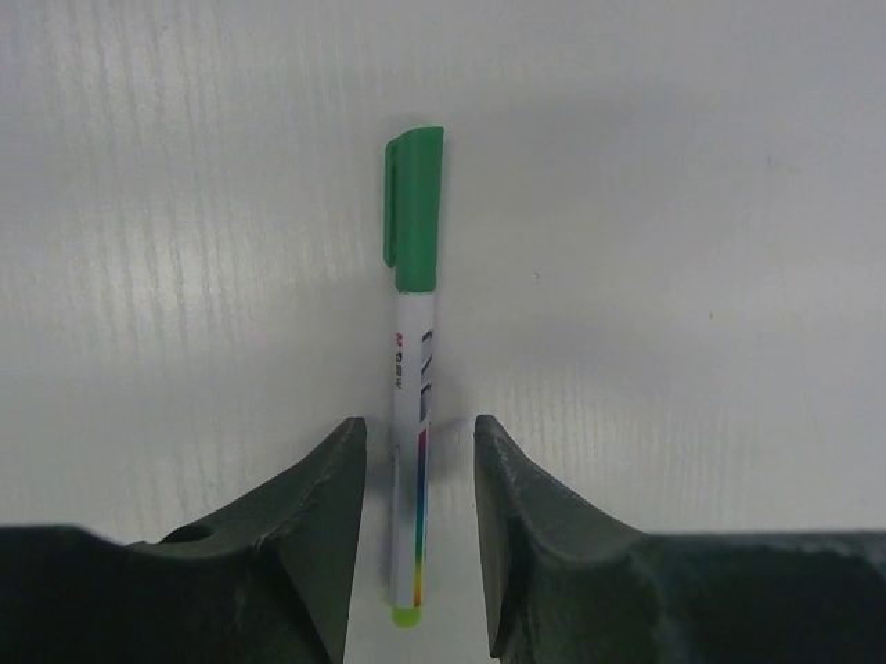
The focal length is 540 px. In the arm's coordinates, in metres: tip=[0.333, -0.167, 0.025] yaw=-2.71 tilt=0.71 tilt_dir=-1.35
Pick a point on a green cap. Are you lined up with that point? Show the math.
Green cap: pixel (413, 155)
Spot straight below the gripper: (419, 425)
Gap right in the image ≈ -0.002 m
Gap up in the image ≈ 0.070 m
Image right, in the arm's axes = (cos(yaw), sin(yaw)) = (cos(-2.71), sin(-2.71)) = (-0.908, -0.418)
Image up, in the arm's axes = (-sin(yaw), cos(yaw)) = (0.418, -0.908)
Move = gap right · image right + gap up · image up = -0.002 · (-0.908, -0.418) + 0.070 · (0.418, -0.908) = (0.031, -0.063) m
New position = tip + move = (0.333, -0.167) + (0.031, -0.063) = (0.364, -0.230) m
Length of the move = √(0.031² + (-0.063)²) = 0.070 m
Lined up (within 0.02 m)? 0.070 ≥ 0.02, so no
